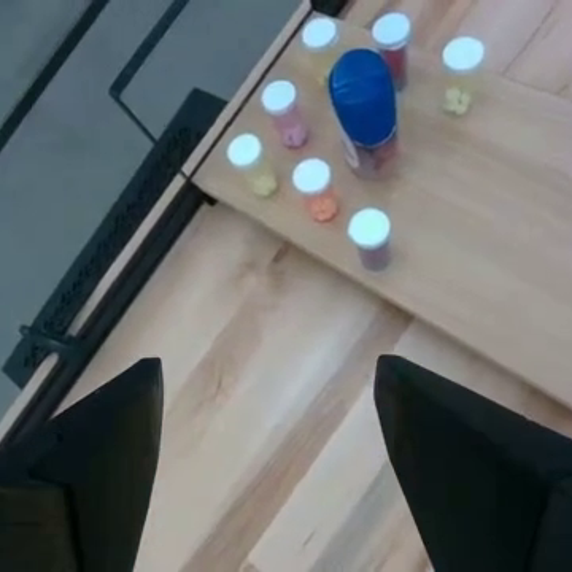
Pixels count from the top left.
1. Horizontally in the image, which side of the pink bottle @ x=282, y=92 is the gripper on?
Left
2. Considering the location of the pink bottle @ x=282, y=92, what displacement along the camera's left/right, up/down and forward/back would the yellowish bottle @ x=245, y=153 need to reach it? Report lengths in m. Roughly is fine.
0.03 m right, then 0.05 m up, then 0.00 m forward
